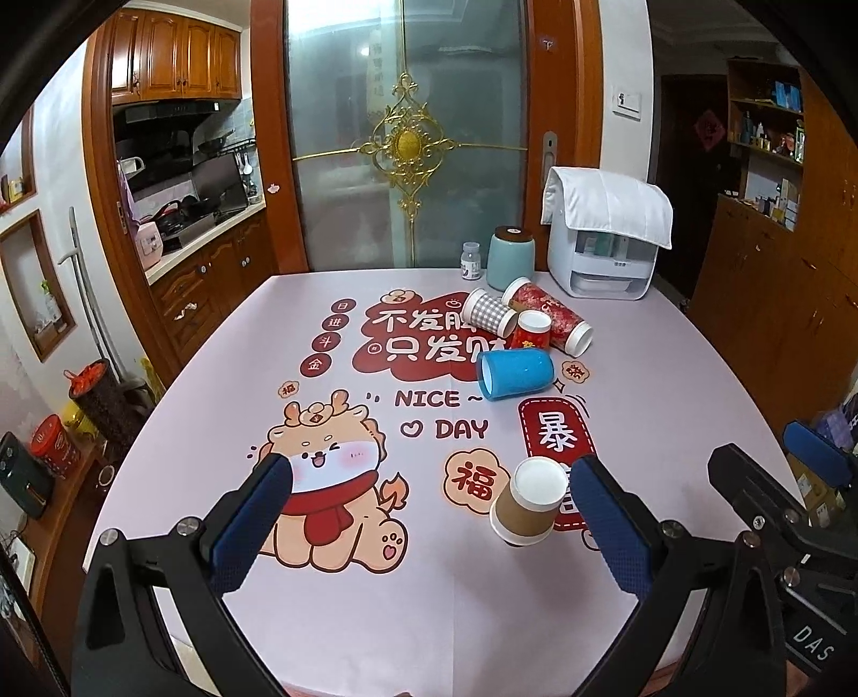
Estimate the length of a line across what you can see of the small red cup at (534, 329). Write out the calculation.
True size ≈ 5.6 cm
Edge pixels: (515, 328), (550, 331)
Size in pixels = √((550 − 515)² + (331 − 328)²) = 35 px
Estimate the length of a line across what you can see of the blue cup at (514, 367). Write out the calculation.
True size ≈ 6.6 cm
Edge pixels: (513, 349), (517, 395)
Size in pixels = √((517 − 513)² + (395 − 349)²) = 46 px
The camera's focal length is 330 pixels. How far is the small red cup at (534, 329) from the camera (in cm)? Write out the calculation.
Distance = focal length × true size ÷ size in pixels = 330 × 5.6 ÷ 35 = 52.8 cm
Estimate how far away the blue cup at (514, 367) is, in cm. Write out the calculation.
Distance = focal length × true size ÷ size in pixels = 330 × 6.6 ÷ 46 = 47.3 cm
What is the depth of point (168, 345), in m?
1.154
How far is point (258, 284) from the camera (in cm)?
200.8
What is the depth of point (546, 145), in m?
0.657
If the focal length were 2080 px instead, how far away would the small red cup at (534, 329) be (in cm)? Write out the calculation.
Distance = focal length × true size ÷ size in pixels = 2080 × 5.6 ÷ 35 = 332.8 cm
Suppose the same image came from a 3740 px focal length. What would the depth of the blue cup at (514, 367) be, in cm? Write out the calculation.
Distance = focal length × true size ÷ size in pixels = 3740 × 6.6 ÷ 46 = 536.6 cm
